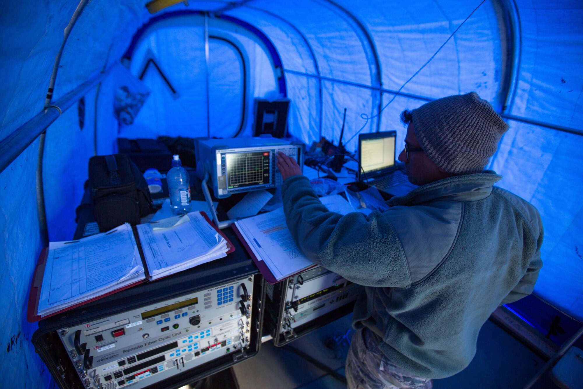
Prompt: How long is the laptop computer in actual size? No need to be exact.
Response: Approximately 14 inches

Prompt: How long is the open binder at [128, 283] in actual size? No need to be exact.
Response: Approximately 19 inches

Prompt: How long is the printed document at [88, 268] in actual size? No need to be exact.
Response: Approximately 10 inches

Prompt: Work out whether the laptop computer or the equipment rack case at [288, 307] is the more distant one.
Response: The laptop computer

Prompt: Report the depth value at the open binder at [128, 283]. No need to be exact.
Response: Approximately 28 inches

